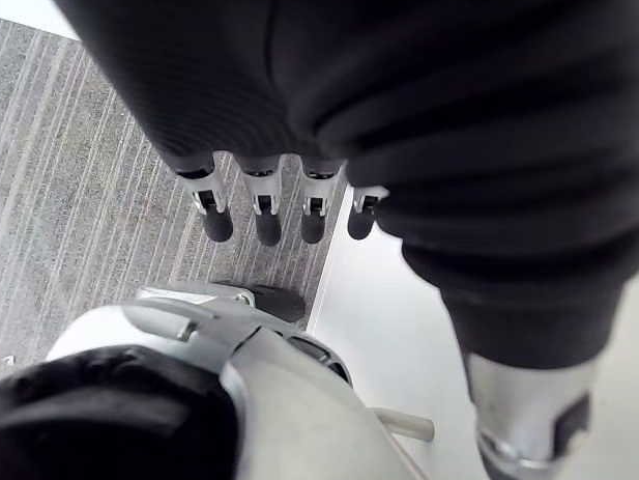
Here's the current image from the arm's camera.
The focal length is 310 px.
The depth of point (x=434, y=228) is 0.06 metres.
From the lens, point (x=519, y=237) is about 0.06 metres away.
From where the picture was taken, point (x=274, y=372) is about 0.08 metres away.
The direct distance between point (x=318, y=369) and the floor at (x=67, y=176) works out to 0.67 metres.
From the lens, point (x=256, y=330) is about 0.10 metres away.
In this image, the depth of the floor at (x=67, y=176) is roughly 0.57 metres.
